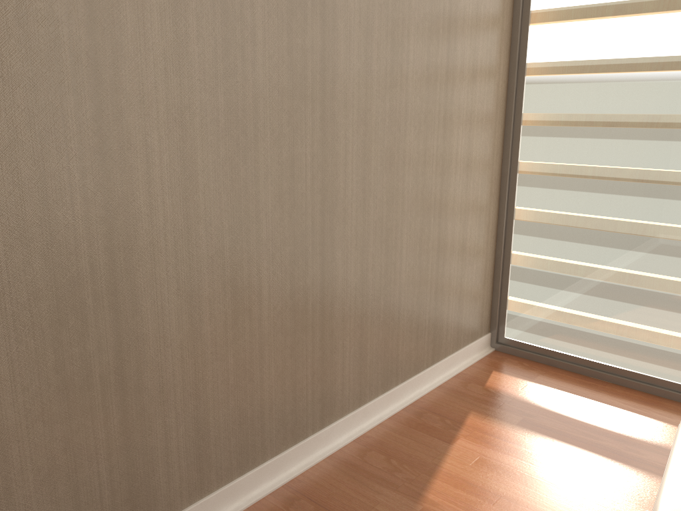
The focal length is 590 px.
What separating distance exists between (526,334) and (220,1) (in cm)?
294

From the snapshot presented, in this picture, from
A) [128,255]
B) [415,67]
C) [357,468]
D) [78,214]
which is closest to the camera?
[78,214]

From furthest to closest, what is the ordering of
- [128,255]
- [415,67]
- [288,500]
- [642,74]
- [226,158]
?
1. [642,74]
2. [415,67]
3. [288,500]
4. [226,158]
5. [128,255]

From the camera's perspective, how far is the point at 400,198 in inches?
120

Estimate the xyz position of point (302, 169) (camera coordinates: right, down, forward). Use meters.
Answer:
(-0.16, -0.36, 2.46)

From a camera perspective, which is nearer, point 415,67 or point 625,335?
point 415,67

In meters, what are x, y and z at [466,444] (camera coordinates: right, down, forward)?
(0.63, 0.95, 2.95)

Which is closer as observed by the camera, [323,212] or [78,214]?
[78,214]

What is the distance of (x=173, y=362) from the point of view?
6.96ft

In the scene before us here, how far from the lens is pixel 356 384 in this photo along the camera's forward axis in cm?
301

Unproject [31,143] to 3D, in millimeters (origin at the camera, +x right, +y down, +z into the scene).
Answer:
(-858, -311, 1638)

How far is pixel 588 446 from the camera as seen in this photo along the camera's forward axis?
9.69 feet

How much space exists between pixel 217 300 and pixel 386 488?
45.3 inches

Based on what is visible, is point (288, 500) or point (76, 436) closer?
point (76, 436)

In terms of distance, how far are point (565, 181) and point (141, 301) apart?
272 cm

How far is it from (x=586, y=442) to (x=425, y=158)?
1.67 metres

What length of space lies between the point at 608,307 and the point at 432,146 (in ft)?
4.97

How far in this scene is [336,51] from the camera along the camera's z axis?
98.8 inches

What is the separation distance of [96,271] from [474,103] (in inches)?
96.1

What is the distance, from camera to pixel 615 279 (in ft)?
11.7

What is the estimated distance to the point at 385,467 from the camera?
276 centimetres

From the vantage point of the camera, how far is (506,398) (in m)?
3.44

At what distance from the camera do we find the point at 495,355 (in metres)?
4.05
